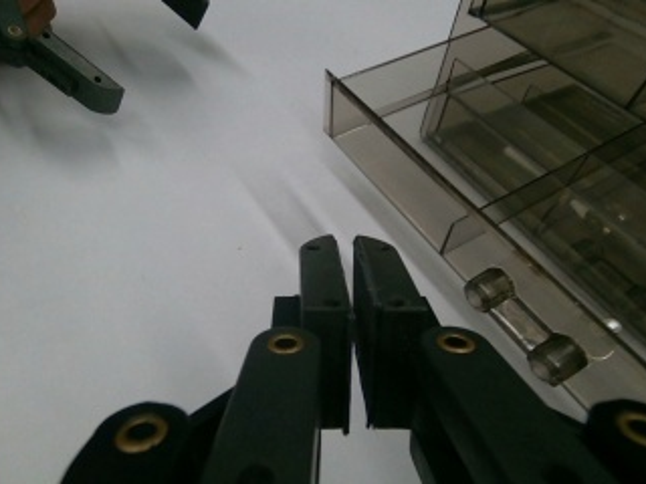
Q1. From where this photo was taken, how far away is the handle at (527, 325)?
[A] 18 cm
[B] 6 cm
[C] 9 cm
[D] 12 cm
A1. [D]

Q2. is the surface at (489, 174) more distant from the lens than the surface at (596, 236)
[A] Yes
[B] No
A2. [A]

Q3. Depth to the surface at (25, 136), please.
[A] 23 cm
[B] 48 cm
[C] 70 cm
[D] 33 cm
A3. [A]

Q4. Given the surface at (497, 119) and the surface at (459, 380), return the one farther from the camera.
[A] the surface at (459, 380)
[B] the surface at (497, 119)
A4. [B]

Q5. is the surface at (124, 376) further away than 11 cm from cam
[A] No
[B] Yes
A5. [B]

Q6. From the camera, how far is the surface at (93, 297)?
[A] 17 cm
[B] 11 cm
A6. [A]

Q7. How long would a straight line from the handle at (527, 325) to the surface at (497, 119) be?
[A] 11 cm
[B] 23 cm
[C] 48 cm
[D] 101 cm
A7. [A]

